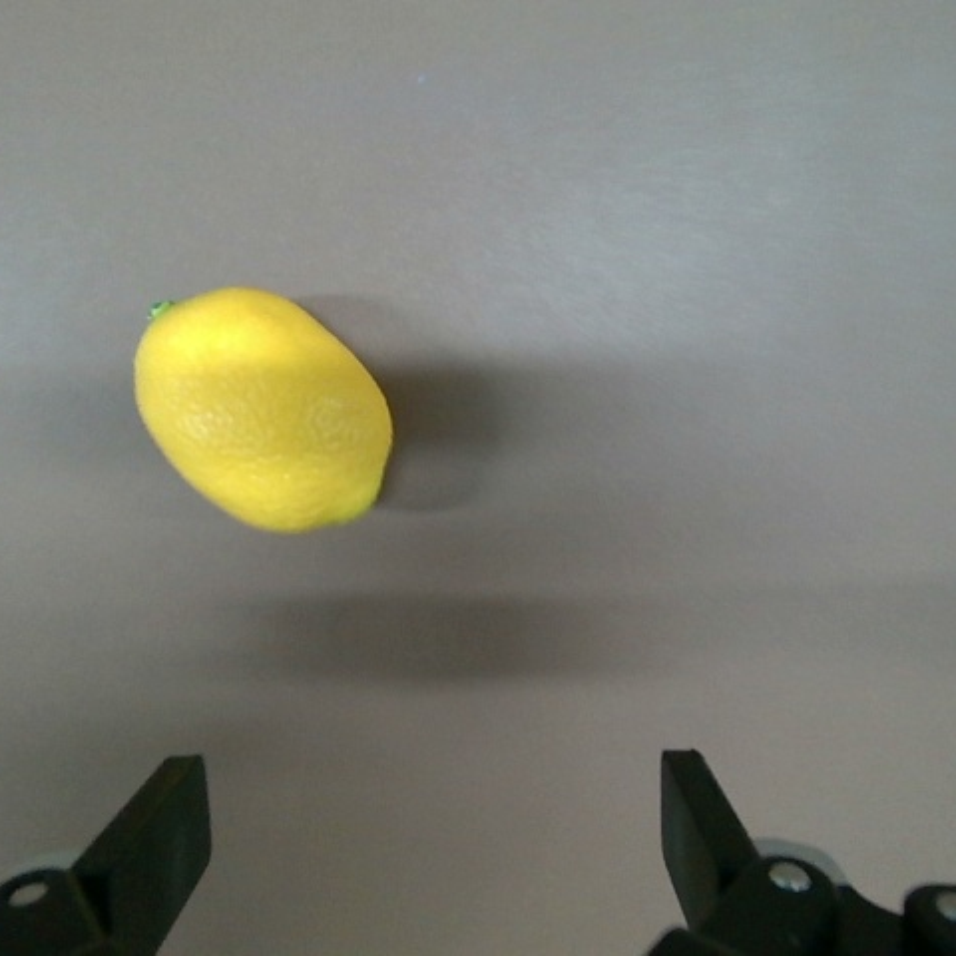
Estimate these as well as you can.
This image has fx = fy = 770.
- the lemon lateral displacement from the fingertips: 0.047 m to the left
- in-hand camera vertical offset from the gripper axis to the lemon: 0.075 m up
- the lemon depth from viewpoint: 0.195 m
